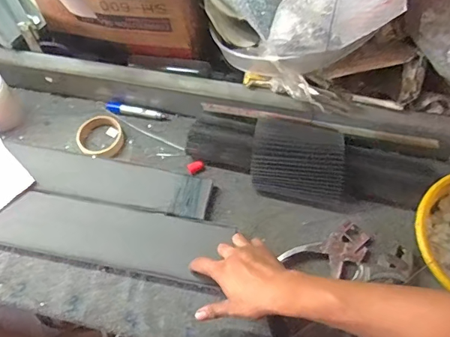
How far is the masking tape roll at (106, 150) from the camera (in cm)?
85.3
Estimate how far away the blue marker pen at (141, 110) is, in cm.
88.1
